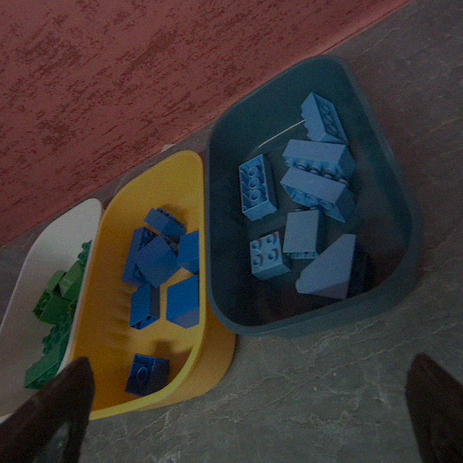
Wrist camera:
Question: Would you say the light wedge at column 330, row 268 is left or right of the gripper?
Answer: Confirmed: right.

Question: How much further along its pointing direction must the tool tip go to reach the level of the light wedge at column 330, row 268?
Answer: About 13.0 cm, forward only.

